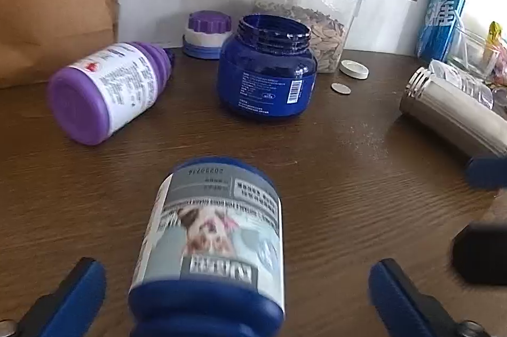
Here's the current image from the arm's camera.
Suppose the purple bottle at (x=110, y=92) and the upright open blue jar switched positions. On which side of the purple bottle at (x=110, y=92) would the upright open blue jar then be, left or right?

Left.

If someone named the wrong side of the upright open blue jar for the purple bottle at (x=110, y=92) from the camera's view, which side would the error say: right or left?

Right.

